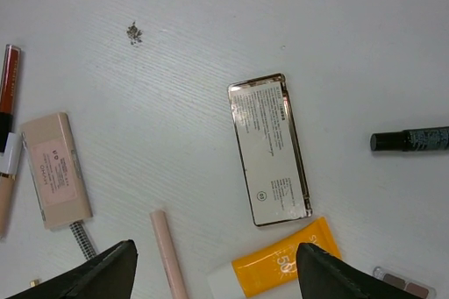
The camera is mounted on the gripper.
**Question:** Swiping the checked-handle brush near (86,242) away from the gripper: right or left, from the camera's view?
**Answer:** left

**Question:** Suppose the arm on whichever side of the frame is closer handles the checked-handle brush near (86,242). Is that the left-side arm?
**Answer:** yes

**Question:** Is the orange tube near (274,266) in the direction the gripper goes when it moves right in the camera image?
**Answer:** yes

**Question:** With left and right reversed by mistake, which of the pale concealer stick near (4,187) or the orange tube near (274,266) would be picked as 'the one on the left'?
**Answer:** the orange tube

**Question:** The pale concealer stick near (4,187) lands on which side, right or left, if the image is flipped top-to-bottom?
**Answer:** left

**Question:** If y counts upward from the bottom of the image, does min(y of the pale concealer stick near (4,187), y of the orange tube near (274,266)) equal the y of the pale concealer stick near (4,187)?
**Answer:** no

